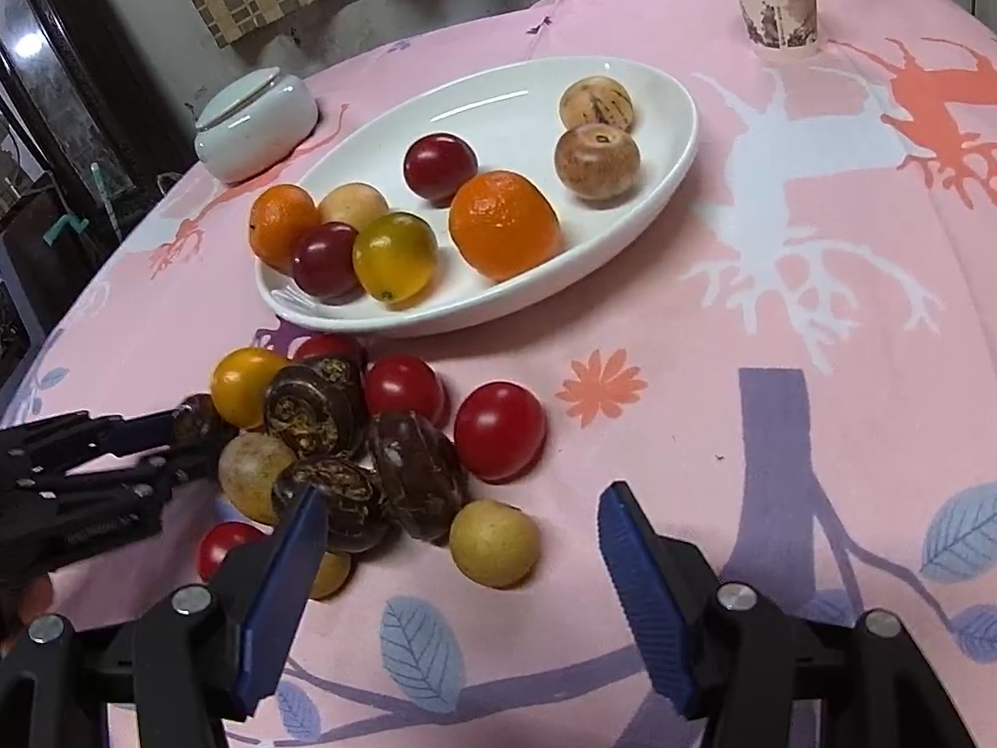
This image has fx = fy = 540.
[request] Should the camera pan right to bring the yellow-brown round fruit at (253, 459) to the centre of the shot?
A. no B. yes
[reply] A
[request] If the aim is to nudge the yellow-brown round fruit at (253, 459) so it ends up nearer the yellow-green fruit at (494, 541), should the gripper contact the yellow-brown round fruit at (253, 459) on its left or right side from the camera's perspective?
A. left B. right
[reply] A
